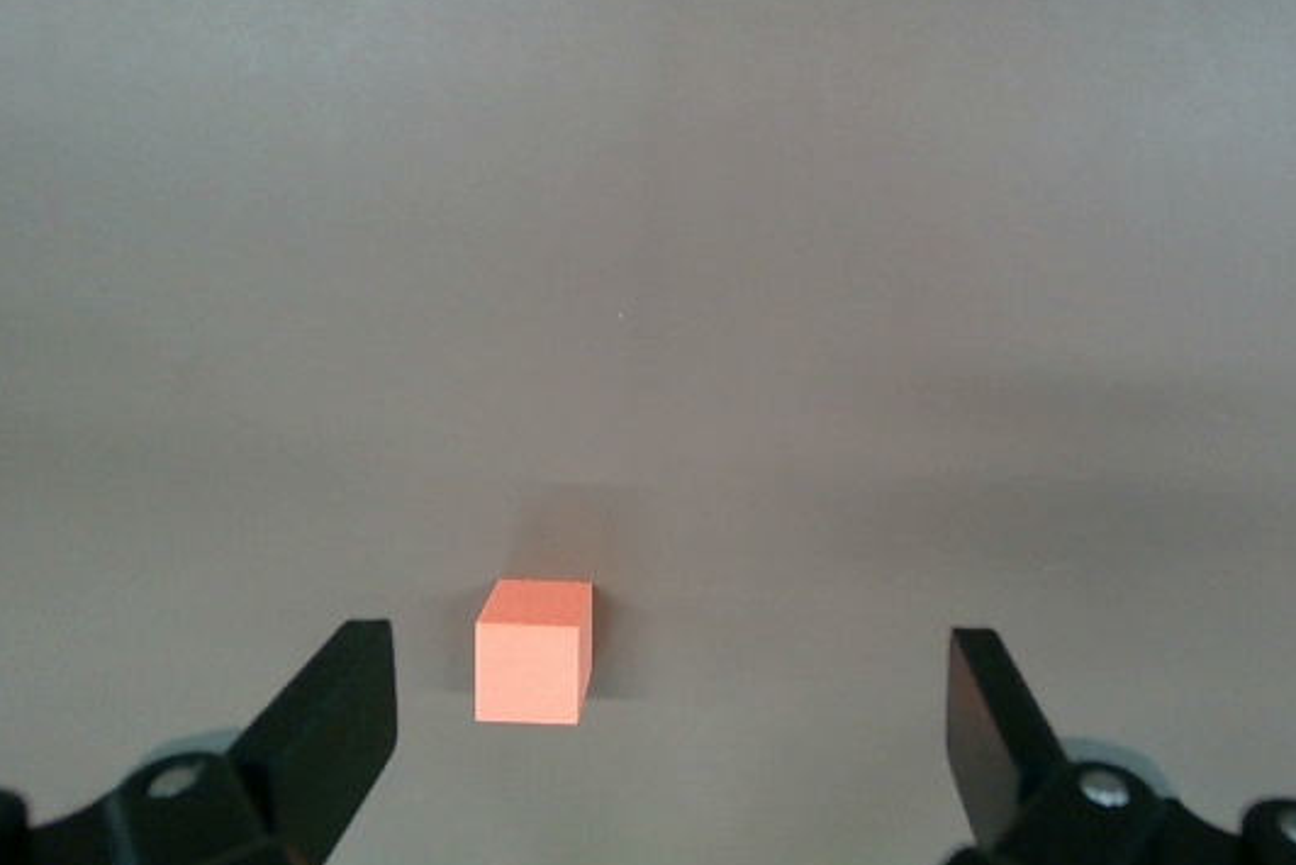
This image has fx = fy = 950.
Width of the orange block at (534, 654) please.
7.0cm.
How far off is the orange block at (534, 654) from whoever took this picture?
55.1cm.
